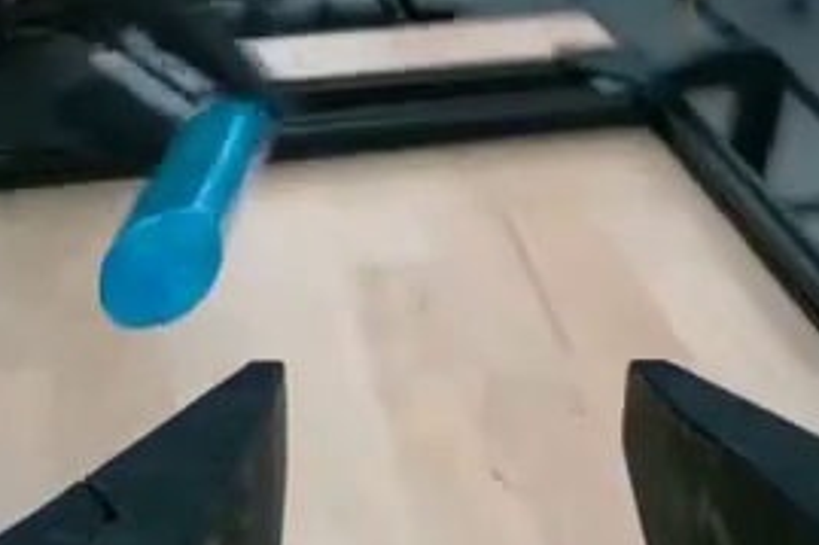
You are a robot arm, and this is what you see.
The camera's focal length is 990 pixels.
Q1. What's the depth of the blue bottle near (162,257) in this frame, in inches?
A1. 8.7

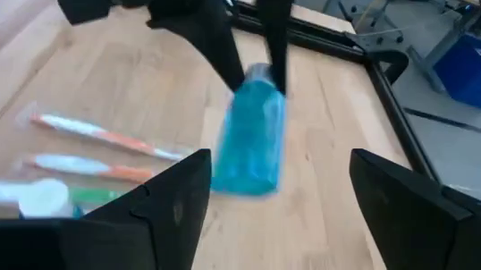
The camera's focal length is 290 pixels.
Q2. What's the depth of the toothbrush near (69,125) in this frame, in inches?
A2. 10.9

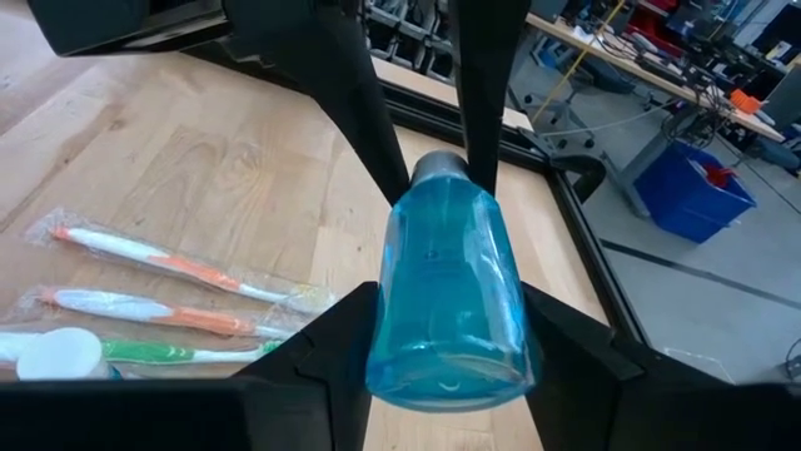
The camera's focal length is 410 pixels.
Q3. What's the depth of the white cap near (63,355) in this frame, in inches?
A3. 5.4

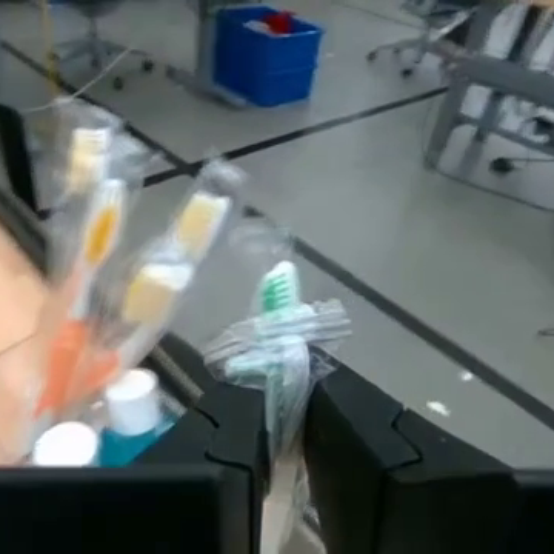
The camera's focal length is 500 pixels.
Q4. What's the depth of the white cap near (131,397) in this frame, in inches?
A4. 8.2

